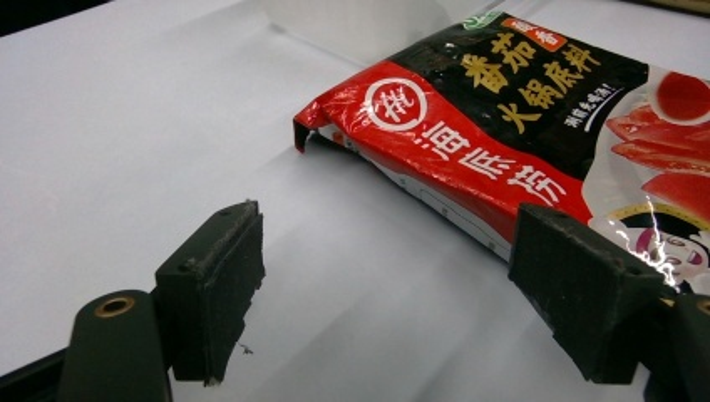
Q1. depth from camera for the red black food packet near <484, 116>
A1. about 158 mm

